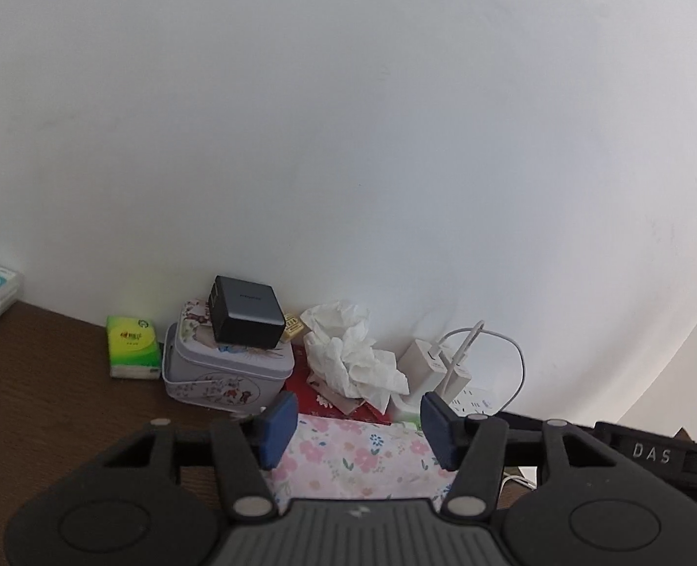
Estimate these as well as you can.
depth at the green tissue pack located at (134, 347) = 21 centimeters
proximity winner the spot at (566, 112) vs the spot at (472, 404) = the spot at (566, 112)
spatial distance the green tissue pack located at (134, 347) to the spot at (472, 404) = 32 centimeters
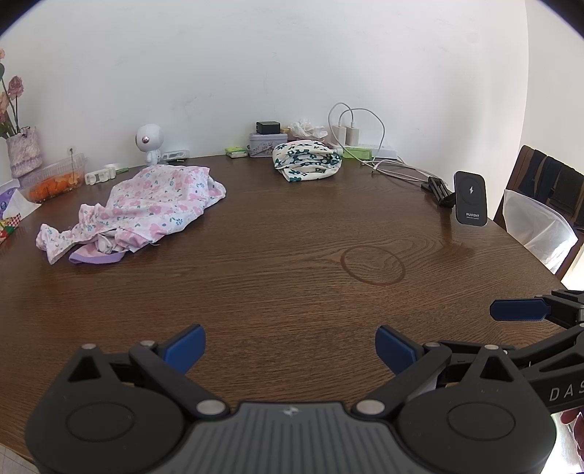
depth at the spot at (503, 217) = 66 centimeters
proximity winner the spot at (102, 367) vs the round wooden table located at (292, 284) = the spot at (102, 367)
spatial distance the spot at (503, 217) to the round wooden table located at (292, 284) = 79 centimeters
